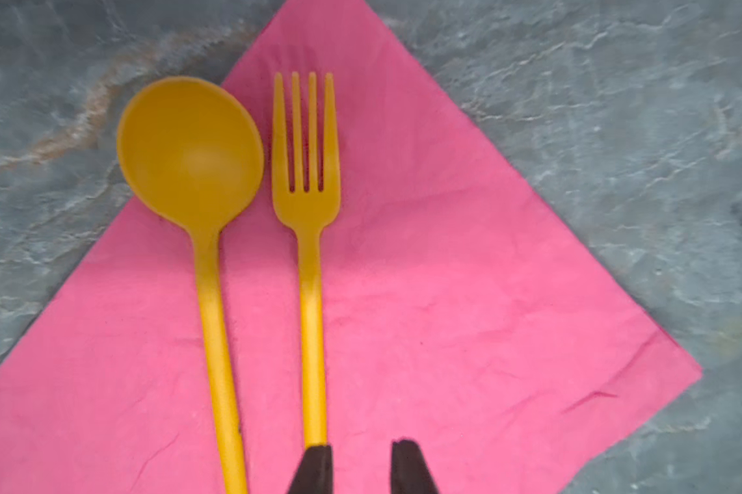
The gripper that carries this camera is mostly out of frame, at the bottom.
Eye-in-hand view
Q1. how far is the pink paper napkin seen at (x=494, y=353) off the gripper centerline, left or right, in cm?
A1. Estimate: 5.6 cm right.

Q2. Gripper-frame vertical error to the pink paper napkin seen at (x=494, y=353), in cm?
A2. Go 3.1 cm down.

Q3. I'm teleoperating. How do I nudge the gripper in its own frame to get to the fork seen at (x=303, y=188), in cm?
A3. It's 1.5 cm left, 3.2 cm up and 7.3 cm forward in the gripper's frame.

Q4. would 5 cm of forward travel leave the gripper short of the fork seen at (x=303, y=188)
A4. yes

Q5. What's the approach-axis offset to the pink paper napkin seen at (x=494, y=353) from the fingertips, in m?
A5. Estimated 0.069 m.

